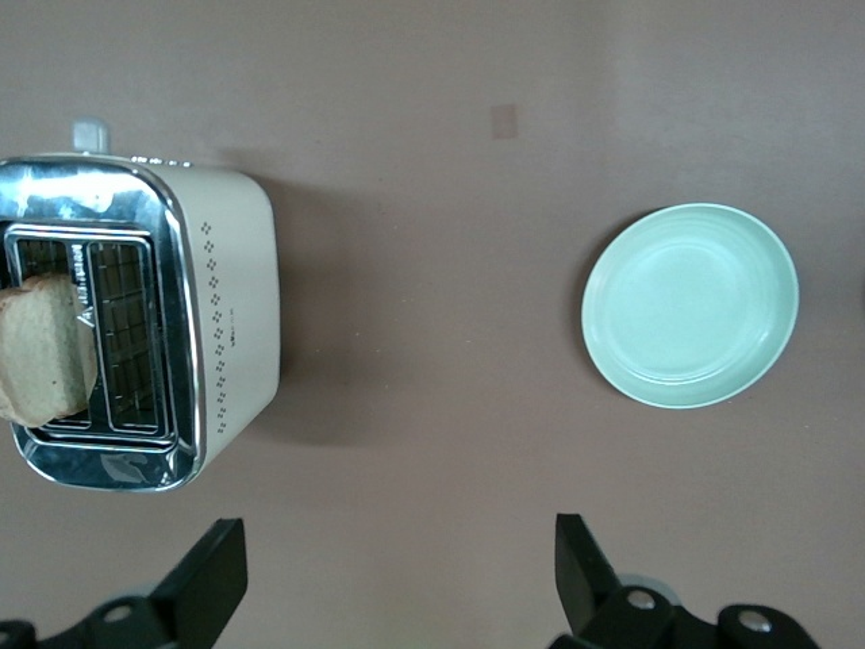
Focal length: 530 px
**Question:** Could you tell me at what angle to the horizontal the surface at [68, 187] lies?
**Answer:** 2°

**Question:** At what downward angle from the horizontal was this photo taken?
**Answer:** 76°

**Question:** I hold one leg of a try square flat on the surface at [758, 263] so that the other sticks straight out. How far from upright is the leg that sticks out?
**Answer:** 18°

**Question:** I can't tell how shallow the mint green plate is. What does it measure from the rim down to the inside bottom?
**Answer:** 0.014 meters

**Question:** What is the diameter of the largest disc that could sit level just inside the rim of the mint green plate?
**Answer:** 0.185 meters

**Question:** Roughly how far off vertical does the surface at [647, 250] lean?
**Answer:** 79°

